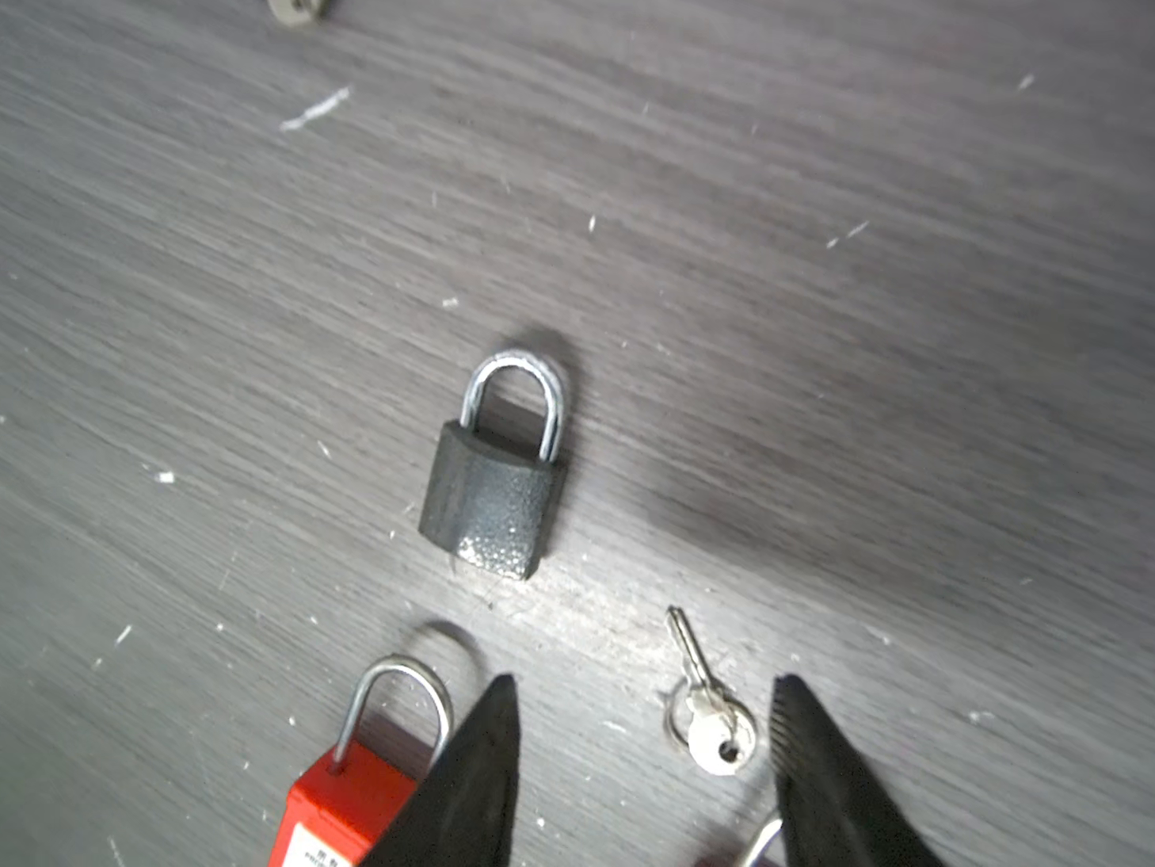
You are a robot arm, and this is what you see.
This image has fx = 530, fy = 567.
<question>Moving rightward in the image from the silver key seen at (722, 730), is the gripper heading toward or away from the padlock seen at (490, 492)?</question>
<answer>Away from.</answer>
<question>When the padlock is pulled away from the silver key seen at (722, 730), which side of the padlock goes last, left or right?</question>
<answer>Right.</answer>
